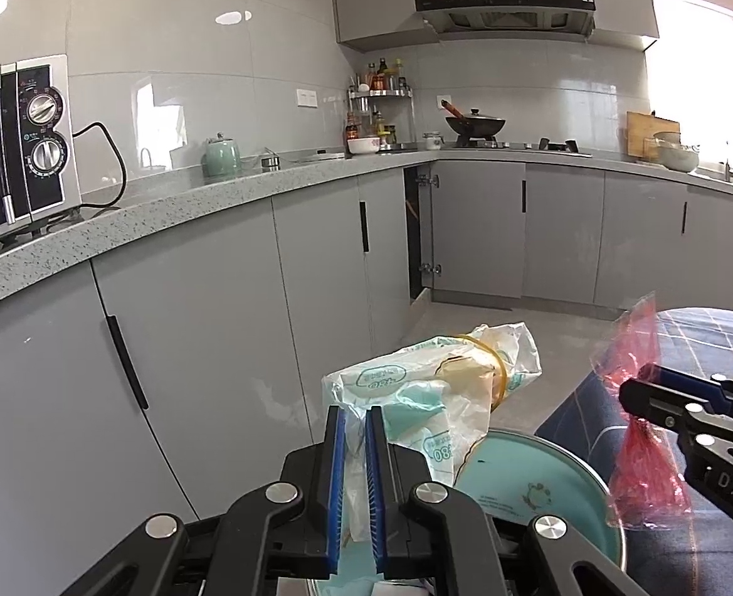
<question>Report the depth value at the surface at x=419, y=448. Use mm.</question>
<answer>Around 138 mm.</answer>
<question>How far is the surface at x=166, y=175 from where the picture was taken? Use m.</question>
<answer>The surface at x=166, y=175 sits about 1.090 m away.</answer>
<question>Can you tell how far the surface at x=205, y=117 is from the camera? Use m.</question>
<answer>About 1.191 m from the camera.</answer>
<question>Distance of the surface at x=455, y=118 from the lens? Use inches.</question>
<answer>Looks like 69.8 in.</answer>
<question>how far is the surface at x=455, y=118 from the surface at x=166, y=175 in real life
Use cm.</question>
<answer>Estimated: 138.1 cm.</answer>
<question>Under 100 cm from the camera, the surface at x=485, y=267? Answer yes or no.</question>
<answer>No.</answer>
